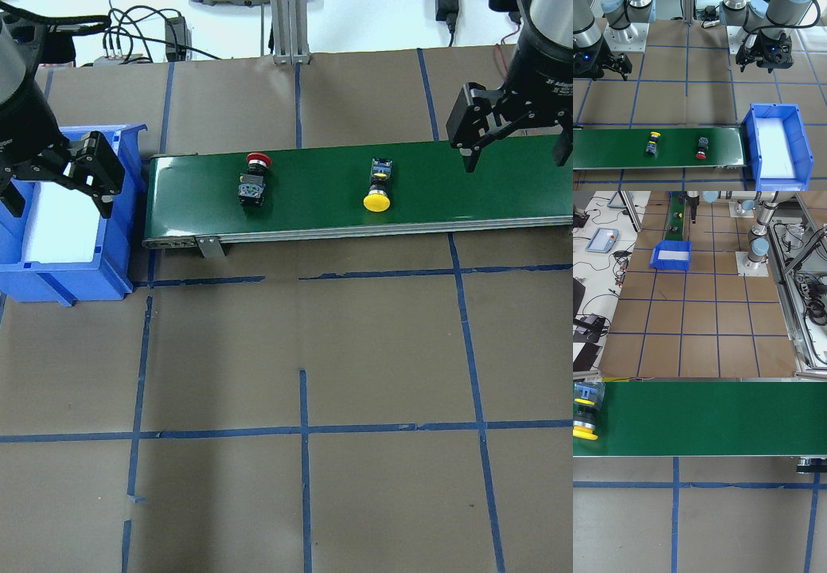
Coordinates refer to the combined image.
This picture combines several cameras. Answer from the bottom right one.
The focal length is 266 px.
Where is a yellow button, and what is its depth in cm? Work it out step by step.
Position in the image: (585, 412)
Edges: (575, 403), (600, 408)
Size in the image = sqrt((600 - 575)**2 + (408 - 403)**2) = 25 px
Physical size ~ 3.1 cm
Depth = focal length * physical size / size in the image = 266 * 3.1 / 25 = 33.0 cm
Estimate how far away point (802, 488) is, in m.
0.45
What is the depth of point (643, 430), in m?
0.36
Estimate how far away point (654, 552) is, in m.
0.47
